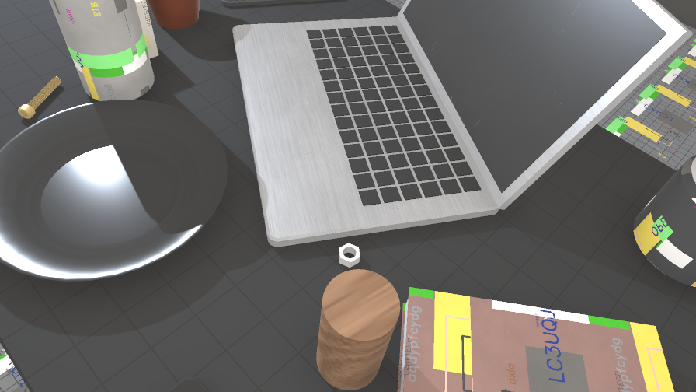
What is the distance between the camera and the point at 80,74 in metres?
0.474

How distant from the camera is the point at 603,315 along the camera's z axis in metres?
0.397

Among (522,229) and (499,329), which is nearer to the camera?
(499,329)

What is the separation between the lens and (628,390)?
33.3 cm

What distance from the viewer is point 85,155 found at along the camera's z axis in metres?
0.446

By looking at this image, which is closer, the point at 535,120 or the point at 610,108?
the point at 610,108

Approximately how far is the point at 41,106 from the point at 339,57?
0.304 meters

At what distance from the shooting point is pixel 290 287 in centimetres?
38.7

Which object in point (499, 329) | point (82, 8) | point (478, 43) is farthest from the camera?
point (478, 43)

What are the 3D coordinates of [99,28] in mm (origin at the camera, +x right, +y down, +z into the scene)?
(-213, -143, 429)

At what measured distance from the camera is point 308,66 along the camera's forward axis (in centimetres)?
54.4

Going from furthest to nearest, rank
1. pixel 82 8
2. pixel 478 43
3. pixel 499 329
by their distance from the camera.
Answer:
pixel 478 43
pixel 82 8
pixel 499 329

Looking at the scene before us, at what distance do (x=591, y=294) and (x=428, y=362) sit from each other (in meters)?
0.166

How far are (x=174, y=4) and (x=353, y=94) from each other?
9.03 inches

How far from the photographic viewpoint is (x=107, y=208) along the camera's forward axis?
0.413m

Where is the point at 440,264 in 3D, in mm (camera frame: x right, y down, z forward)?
(77, 57, 413)

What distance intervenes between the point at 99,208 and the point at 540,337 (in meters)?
0.357

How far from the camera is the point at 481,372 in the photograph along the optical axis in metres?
0.331

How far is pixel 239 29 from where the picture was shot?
57.6 centimetres

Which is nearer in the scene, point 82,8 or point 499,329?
point 499,329

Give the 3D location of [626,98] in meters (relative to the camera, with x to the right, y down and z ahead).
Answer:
(1.048, -0.367, 1.883)

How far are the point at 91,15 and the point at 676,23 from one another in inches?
17.42

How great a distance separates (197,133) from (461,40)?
279mm
